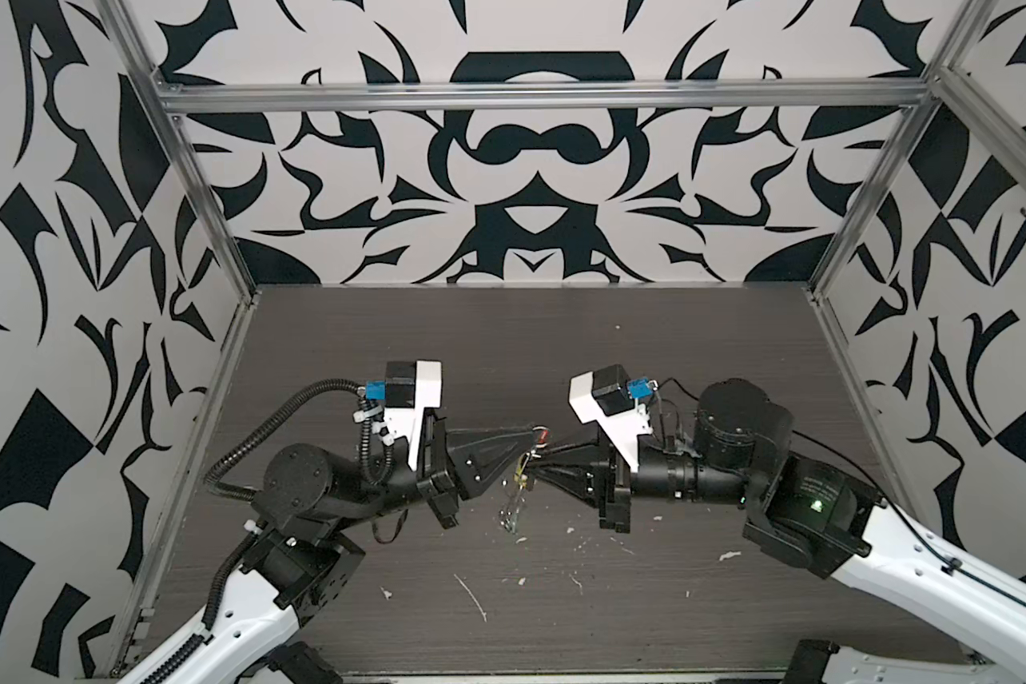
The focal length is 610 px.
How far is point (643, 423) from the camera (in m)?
0.52
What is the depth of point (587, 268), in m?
1.23
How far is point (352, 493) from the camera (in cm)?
51.2
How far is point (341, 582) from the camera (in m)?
0.54
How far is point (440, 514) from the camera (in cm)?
51.9
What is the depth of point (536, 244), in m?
1.18
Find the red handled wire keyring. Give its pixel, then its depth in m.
(557, 540), 0.897 m
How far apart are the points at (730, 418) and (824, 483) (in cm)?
10.4
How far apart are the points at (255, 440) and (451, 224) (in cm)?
79.6
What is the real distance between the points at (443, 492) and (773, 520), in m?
0.27
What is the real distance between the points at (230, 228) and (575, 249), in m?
0.67
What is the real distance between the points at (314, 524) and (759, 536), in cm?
36.7
